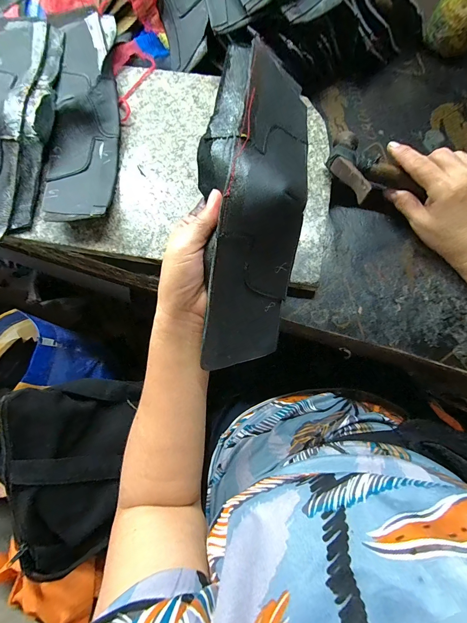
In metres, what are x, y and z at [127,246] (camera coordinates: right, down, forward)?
(-0.123, -0.076, 0.316)

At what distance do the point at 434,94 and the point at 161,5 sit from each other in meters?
0.41

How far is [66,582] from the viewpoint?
1.296ft

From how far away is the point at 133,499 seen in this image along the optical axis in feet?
0.86

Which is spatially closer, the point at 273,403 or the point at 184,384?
the point at 184,384

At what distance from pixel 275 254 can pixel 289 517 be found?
217 millimetres

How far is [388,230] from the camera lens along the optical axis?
0.33m

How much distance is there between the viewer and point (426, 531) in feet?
0.63

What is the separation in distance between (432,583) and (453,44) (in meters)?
0.58

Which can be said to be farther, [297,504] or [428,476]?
[428,476]

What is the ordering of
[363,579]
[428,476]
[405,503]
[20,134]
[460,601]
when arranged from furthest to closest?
1. [20,134]
2. [428,476]
3. [405,503]
4. [363,579]
5. [460,601]

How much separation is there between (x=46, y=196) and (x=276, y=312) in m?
0.30

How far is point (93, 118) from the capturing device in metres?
0.33

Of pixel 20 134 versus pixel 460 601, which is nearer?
pixel 460 601

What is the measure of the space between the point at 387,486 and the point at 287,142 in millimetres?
315

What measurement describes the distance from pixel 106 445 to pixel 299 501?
271 mm

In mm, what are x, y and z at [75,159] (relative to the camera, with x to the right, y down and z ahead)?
(-195, -187, 334)

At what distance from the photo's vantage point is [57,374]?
0.41 metres

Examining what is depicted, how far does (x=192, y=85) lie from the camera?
0.36m

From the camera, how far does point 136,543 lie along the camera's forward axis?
0.21m

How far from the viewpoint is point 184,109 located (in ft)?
1.17

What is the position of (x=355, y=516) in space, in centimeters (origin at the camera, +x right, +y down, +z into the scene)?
(9.7, 16.3, 21.5)

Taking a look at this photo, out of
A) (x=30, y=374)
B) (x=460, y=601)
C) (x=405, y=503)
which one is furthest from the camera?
(x=30, y=374)
